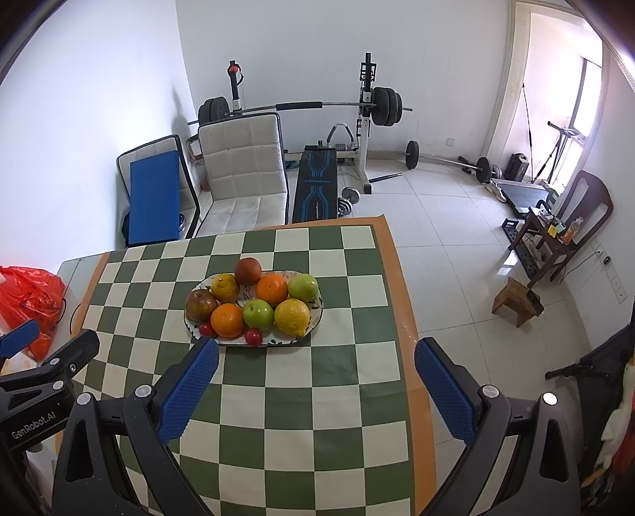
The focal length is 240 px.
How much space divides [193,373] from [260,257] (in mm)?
477

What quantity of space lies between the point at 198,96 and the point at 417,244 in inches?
86.68

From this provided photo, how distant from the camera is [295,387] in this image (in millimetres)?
377

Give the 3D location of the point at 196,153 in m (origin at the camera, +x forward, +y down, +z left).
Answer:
(1.753, -1.004, 1.031)

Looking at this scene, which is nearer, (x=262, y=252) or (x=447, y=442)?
(x=262, y=252)

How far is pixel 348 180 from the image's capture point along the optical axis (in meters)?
2.008

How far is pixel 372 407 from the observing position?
0.351 m

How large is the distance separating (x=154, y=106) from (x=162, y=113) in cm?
12.3

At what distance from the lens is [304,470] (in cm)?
28.9

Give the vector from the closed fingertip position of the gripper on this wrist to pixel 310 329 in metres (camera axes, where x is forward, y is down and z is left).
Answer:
(0.282, 0.067, 0.010)

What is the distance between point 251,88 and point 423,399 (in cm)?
226.0

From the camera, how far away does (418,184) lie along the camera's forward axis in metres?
1.978

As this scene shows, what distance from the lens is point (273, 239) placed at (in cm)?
58.1

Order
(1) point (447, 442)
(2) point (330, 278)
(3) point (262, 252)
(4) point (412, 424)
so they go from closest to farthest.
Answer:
(4) point (412, 424), (2) point (330, 278), (3) point (262, 252), (1) point (447, 442)

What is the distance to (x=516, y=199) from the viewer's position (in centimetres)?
180.7

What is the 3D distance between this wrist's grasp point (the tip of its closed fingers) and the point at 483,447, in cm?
9.9

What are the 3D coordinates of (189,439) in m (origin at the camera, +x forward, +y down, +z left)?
(0.308, 0.298, 0.222)

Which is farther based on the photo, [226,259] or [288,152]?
[288,152]

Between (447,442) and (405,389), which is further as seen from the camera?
(447,442)

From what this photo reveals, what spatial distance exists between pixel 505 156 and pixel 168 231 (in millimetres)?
3264

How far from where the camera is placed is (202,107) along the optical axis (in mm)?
1354

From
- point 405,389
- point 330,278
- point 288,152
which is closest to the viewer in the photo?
point 405,389

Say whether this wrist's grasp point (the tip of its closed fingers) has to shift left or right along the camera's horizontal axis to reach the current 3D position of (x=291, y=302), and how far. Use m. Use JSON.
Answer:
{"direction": "left", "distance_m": 0.042}

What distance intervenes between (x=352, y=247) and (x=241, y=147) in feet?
2.637

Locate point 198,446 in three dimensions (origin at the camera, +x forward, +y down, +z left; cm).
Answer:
(30.3, 30.5, 20.2)

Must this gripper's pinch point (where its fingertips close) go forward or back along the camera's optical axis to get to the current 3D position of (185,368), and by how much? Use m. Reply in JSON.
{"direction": "back", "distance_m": 0.048}

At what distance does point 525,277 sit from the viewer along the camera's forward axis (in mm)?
1342
